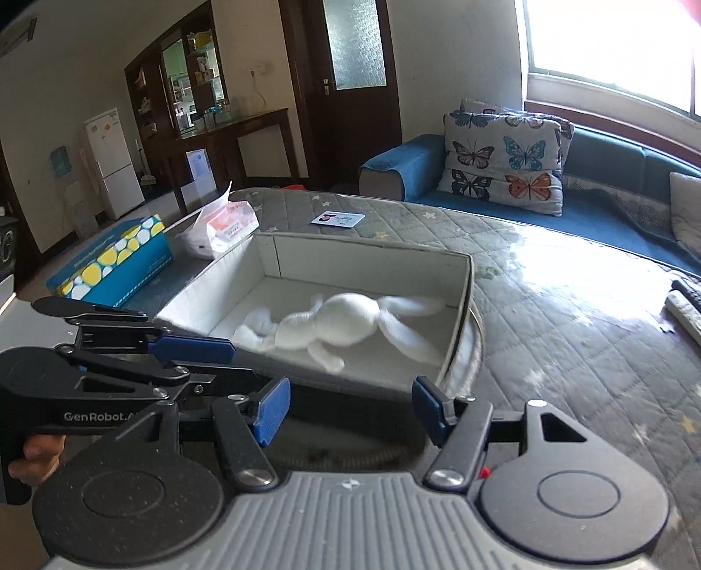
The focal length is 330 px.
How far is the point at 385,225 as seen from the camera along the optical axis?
54.0cm

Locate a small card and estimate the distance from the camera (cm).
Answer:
(338, 219), 57.7 cm

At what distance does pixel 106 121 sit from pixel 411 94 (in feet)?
12.28

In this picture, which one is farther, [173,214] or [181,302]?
[173,214]

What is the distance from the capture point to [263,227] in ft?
1.96

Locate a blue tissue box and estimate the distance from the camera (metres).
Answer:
[110, 263], 0.417 metres

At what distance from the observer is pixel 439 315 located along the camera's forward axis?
1.108 feet

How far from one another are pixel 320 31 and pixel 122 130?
10.636 ft

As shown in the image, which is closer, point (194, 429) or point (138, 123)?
point (194, 429)

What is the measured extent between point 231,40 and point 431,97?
1899 millimetres

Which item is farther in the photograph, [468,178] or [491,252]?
[468,178]

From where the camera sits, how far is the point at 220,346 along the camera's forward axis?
0.20 meters

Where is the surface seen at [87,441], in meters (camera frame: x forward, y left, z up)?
(0.256, 0.299, -0.157)

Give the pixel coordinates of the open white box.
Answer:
(456, 325)

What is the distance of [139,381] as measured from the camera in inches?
4.90

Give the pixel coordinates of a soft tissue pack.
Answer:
(224, 228)

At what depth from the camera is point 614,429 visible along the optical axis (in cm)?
20.3

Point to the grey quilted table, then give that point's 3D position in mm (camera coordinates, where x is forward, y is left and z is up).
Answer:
[570,342], at (290, -236, -41)

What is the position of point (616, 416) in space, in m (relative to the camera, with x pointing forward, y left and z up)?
(0.211, -0.245, -0.103)

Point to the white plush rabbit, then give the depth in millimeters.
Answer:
(346,325), 291 millimeters

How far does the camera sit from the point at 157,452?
2.24 inches

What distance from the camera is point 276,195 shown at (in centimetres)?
74.0

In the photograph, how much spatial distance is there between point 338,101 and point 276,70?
579mm
